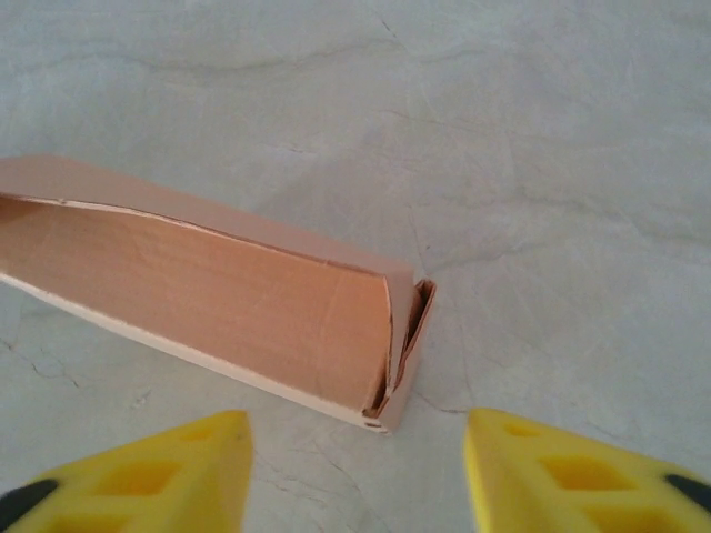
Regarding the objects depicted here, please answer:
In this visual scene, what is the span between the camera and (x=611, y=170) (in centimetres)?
24.2

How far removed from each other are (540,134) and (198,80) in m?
0.229

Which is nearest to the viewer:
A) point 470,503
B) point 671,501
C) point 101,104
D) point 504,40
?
point 671,501

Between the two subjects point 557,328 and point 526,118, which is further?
point 526,118

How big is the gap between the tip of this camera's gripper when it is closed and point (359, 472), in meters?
0.124

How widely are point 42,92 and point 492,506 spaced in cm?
38.6

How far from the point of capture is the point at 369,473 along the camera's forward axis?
7.89 inches

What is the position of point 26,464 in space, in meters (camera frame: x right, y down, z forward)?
(-0.165, 0.100, 0.220)

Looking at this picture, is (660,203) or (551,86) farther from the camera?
(551,86)

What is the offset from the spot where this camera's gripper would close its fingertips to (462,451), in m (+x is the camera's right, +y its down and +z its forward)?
(0.050, 0.049, 0.107)

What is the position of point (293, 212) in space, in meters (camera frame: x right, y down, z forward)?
(-0.033, -0.032, 0.255)

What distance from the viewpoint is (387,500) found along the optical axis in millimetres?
196

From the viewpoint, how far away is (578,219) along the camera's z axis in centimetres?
23.3

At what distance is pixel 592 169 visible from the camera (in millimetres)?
243

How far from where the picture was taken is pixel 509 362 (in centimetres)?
21.1

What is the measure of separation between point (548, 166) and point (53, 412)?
30.1 centimetres

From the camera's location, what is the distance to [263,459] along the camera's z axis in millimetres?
208

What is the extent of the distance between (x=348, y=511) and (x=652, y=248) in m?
0.200

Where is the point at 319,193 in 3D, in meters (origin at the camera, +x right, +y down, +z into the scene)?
(-0.018, -0.044, 0.258)

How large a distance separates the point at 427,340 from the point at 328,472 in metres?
0.078

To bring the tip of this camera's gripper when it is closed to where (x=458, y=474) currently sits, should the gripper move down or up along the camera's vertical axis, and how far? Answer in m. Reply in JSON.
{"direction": "down", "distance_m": 0.058}

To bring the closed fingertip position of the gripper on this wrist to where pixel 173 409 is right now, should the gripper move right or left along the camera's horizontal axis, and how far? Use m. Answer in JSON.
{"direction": "left", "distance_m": 0.092}

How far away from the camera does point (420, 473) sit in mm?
198

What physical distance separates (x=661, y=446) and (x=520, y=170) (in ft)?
0.498

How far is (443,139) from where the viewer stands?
262mm

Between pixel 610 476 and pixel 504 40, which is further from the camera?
pixel 504 40

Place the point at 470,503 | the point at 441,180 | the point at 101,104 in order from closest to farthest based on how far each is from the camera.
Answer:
1. the point at 470,503
2. the point at 441,180
3. the point at 101,104
